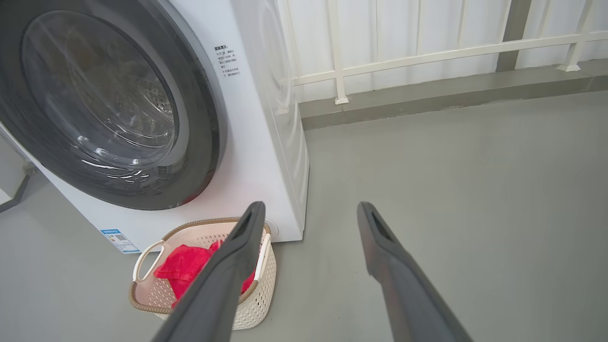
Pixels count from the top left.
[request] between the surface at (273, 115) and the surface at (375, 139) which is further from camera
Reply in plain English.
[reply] Given the surface at (273, 115) and the surface at (375, 139), the farther one from the lens is the surface at (375, 139).
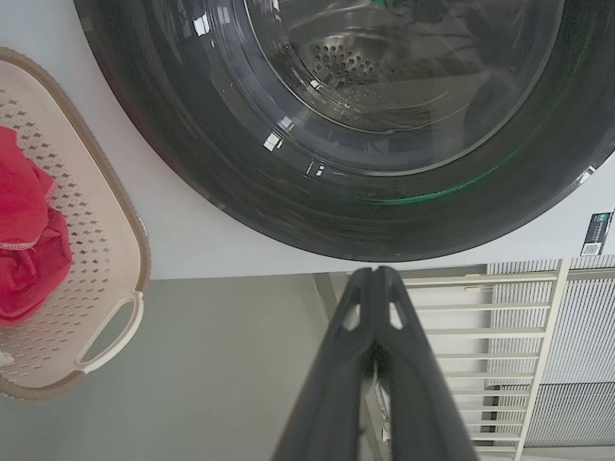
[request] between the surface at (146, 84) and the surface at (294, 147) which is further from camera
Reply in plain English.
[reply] Given the surface at (146, 84) and the surface at (294, 147), the farther one from the lens is the surface at (294, 147).
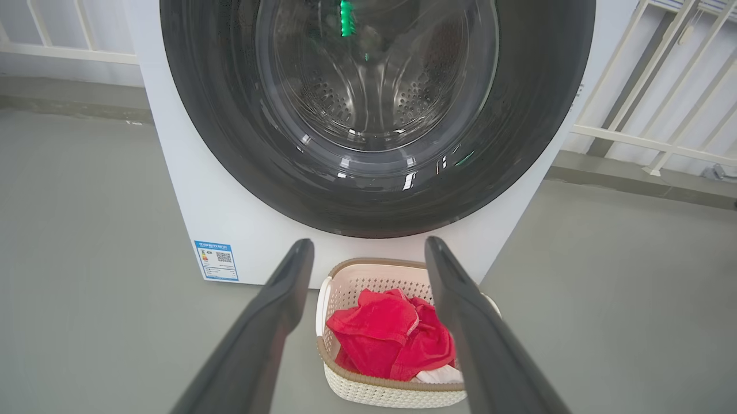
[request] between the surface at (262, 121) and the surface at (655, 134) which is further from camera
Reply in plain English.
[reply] Given the surface at (262, 121) and the surface at (655, 134), the farther one from the lens is the surface at (655, 134).
